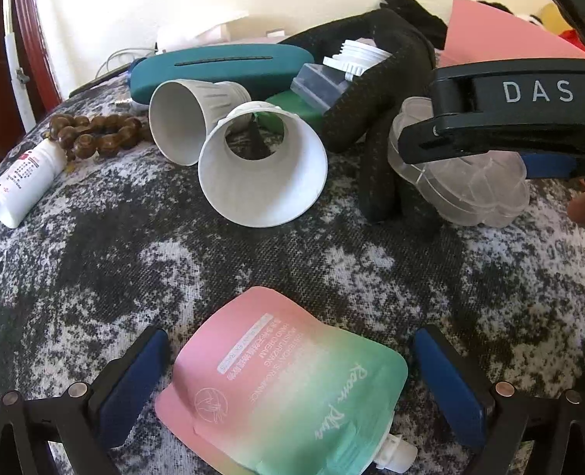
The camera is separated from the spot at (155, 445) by 67 millimetres.
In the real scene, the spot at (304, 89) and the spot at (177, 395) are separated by 209 millimetres, point to point.
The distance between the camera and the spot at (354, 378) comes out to 80 millimetres.
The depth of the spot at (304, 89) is 183 millimetres.
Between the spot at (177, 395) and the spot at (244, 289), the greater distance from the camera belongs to the spot at (244, 289).
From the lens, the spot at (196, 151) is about 176 millimetres away.
